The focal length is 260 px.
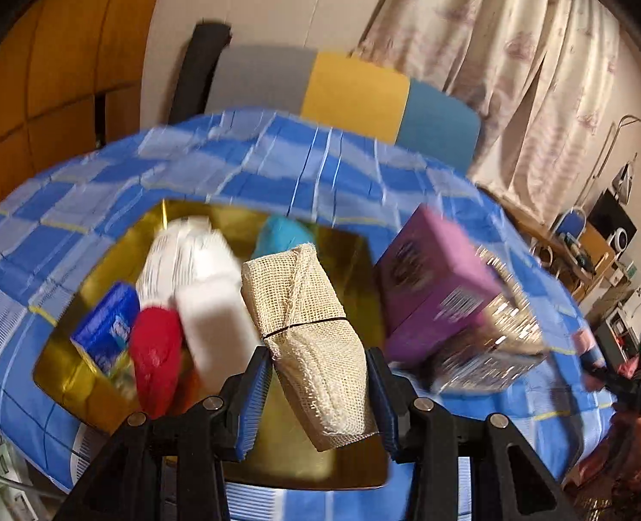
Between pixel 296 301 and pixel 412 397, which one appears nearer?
pixel 412 397

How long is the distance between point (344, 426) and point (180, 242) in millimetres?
242

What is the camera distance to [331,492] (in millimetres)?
142

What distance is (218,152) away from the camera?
21.17 inches

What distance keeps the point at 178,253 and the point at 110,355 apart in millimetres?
124

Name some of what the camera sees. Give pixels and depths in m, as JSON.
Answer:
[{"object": "glittery gold case", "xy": [491, 352], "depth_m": 0.179}, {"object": "white block", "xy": [216, 326], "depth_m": 0.193}, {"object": "red roll", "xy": [156, 361], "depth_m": 0.162}, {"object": "purple box", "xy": [435, 292], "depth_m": 0.179}, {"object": "gold box", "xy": [323, 468], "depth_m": 0.155}, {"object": "blue packet", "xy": [104, 326], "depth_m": 0.149}]

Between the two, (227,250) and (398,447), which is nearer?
(398,447)

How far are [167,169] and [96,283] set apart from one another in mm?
346

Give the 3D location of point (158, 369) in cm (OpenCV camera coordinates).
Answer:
(-12.2, 7.9, 16.0)

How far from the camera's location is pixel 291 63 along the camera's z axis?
31.29 inches

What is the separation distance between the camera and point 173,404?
0.537ft

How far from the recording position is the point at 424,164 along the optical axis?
81.8cm

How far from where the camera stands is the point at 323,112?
875mm

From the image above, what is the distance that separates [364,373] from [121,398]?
205 mm

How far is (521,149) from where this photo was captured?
0.982 metres

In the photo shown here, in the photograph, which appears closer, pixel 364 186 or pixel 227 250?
pixel 227 250

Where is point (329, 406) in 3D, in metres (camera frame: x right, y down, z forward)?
(0.003, 0.054, 0.087)

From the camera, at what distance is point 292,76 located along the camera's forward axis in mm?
813
